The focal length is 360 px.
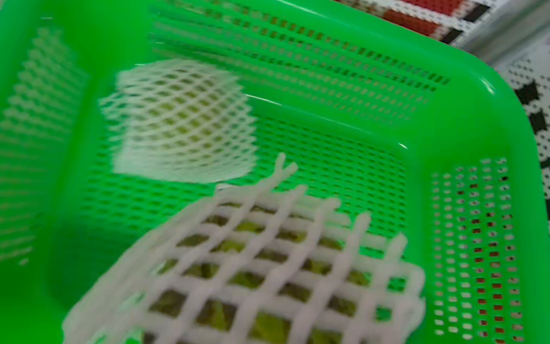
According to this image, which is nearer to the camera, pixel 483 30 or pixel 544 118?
pixel 544 118

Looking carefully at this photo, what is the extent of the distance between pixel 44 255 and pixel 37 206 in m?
0.032

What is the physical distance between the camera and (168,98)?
8.53 inches

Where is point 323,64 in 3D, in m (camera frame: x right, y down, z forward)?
(0.039, -0.083, 0.296)

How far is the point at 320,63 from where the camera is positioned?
29.4 centimetres

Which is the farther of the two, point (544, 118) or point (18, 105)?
point (544, 118)

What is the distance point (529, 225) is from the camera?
0.879ft

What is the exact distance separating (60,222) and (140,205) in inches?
2.13

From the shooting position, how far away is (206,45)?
11.09 inches

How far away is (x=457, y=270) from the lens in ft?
0.998

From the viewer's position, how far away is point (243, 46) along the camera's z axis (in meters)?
0.282

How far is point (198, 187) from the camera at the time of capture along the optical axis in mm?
282

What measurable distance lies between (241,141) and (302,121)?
0.099m

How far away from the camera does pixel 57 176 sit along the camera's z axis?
0.237 m

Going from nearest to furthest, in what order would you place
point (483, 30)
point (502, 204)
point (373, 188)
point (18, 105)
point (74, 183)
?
point (18, 105)
point (74, 183)
point (502, 204)
point (373, 188)
point (483, 30)

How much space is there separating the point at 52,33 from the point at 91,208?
112mm

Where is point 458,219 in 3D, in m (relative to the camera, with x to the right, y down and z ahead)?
(0.156, 0.038, 0.316)

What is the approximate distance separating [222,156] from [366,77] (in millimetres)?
144

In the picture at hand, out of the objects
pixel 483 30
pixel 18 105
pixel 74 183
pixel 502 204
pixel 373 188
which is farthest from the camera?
pixel 483 30

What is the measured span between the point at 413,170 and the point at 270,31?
19.4 centimetres

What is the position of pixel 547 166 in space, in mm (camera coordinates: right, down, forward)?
(252, -5, 348)

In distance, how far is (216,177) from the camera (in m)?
0.261

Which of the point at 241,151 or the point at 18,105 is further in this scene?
the point at 241,151
